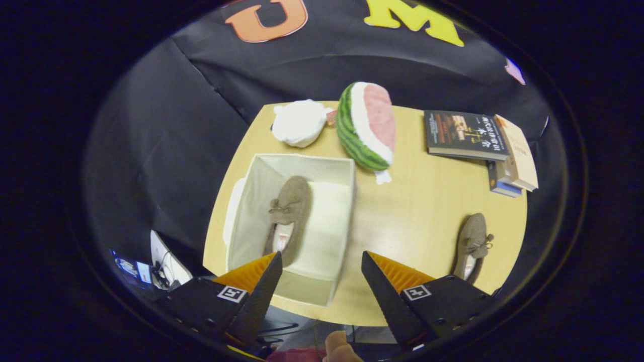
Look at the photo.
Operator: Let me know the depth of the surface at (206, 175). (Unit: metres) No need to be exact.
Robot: I'd estimate 0.71 metres.
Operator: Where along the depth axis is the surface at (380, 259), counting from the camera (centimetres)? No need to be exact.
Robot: I'd say 12 centimetres.
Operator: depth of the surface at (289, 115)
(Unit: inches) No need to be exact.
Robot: That's 16 inches.
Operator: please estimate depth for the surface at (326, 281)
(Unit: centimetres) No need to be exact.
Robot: About 29 centimetres.
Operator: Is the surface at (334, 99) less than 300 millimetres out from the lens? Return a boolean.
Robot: False
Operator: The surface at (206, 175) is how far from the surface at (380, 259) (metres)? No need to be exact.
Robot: About 0.92 metres.
